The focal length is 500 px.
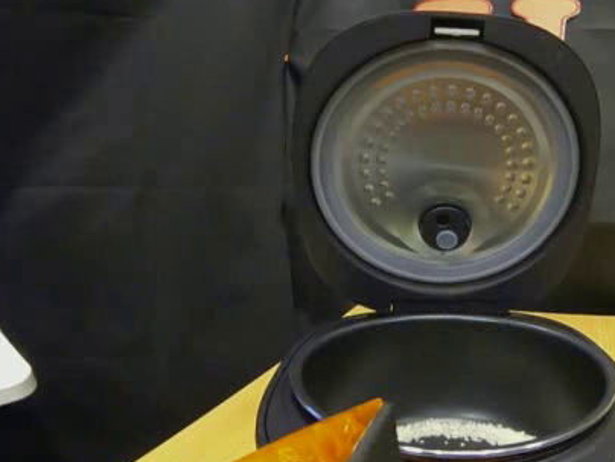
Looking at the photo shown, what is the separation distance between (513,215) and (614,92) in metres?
0.48

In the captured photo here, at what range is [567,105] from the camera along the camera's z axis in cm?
27.3

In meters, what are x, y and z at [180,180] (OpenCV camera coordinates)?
(-0.244, -0.097, 0.884)

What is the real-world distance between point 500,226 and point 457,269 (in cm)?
4.9

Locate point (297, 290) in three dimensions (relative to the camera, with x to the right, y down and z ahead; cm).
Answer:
(-2.5, 13.5, 99.1)

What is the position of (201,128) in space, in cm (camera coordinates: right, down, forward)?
(-21.2, -20.6, 89.0)

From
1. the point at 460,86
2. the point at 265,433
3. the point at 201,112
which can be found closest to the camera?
the point at 265,433

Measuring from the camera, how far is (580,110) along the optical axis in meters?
0.27

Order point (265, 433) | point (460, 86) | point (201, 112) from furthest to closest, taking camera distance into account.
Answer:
point (201, 112) → point (460, 86) → point (265, 433)

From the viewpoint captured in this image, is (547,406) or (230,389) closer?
(547,406)

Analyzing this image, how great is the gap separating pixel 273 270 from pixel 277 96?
394 mm

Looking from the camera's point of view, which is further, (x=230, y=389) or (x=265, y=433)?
(x=230, y=389)

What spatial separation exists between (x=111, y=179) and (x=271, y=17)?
18.60 inches

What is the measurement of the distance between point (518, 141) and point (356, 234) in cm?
13.9

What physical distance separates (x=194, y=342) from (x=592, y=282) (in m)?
0.75

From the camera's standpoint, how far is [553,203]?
31.1cm

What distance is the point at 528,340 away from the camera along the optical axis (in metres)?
0.29

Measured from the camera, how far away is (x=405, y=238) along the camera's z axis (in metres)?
0.35

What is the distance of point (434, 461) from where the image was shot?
174 millimetres

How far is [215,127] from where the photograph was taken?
901mm

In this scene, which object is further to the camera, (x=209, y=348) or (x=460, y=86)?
(x=209, y=348)

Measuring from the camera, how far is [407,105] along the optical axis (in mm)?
312

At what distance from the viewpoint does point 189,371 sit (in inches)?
36.54
